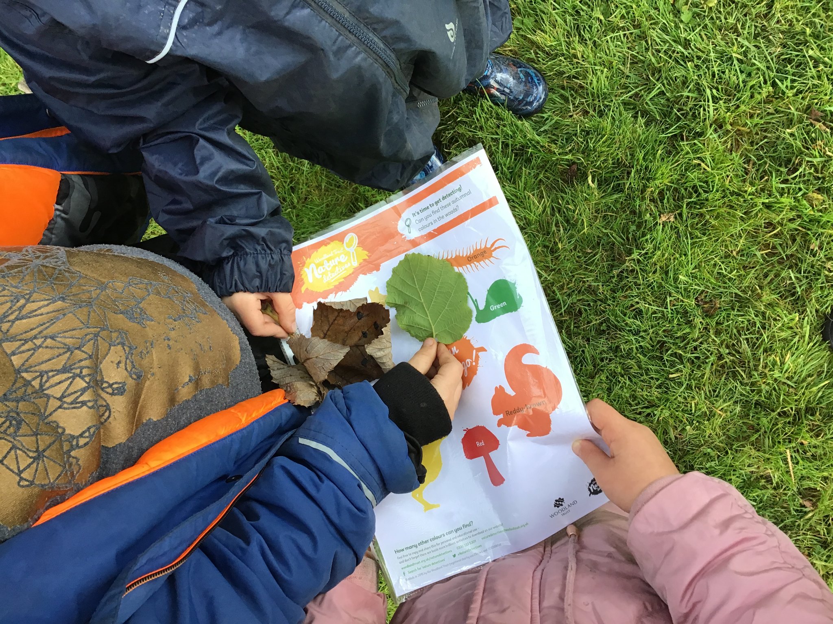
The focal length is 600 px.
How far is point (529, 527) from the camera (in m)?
0.520
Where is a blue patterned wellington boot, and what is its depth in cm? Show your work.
Position in the image: (511, 85)
Opposite edges: (483, 74), (546, 98)
Size in pixels = √((546 − 483)² + (98 − 74)²) = 67 px
Actual size ≈ 7.1 cm
Distance = focal length × actual size ÷ size in pixels = 600 × 7.1 ÷ 67 = 63.6 cm
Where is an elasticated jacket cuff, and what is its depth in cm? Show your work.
Position in the image: (251, 274)
Opposite edges: (202, 278), (293, 270)
Size in pixels = √((293 − 202)² + (278 − 270)²) = 91 px
Actual size ≈ 7.4 cm
Distance = focal length × actual size ÷ size in pixels = 600 × 7.4 ÷ 91 = 48.8 cm
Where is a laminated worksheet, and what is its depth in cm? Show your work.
Position in the image: (499, 364)
Opposite edges: (426, 184), (506, 553)
Size in pixels = √((506 − 426)² + (553 − 184)²) = 378 px
Actual size ≈ 34.4 cm
Distance = focal length × actual size ÷ size in pixels = 600 × 34.4 ÷ 378 = 54.6 cm
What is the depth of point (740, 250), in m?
0.589
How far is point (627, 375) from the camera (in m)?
0.602
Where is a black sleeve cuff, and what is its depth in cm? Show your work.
Position in the image: (414, 404)
Opposite edges: (388, 371), (440, 438)
Size in pixels = √((440 − 388)² + (438 − 371)²) = 85 px
Actual size ≈ 6.5 cm
Distance = focal length × actual size ÷ size in pixels = 600 × 6.5 ÷ 85 = 45.9 cm
